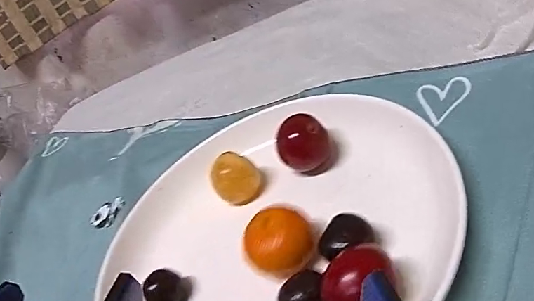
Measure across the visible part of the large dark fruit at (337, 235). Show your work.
Physical span ≈ 3.1 cm
Opposite edges: (317, 244), (367, 222)
Span in the image = √((367 - 317)² + (244 - 222)²) = 55 px
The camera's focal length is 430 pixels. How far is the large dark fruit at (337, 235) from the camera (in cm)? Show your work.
Depth = focal length × physical span / span in the image = 430 × 3.1 / 55 = 24.2 cm
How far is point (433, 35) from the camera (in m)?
0.370
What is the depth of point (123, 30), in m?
1.160
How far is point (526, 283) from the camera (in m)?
0.174
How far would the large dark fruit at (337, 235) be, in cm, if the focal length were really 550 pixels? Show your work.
Depth = focal length × physical span / span in the image = 550 × 3.1 / 55 = 31.0 cm
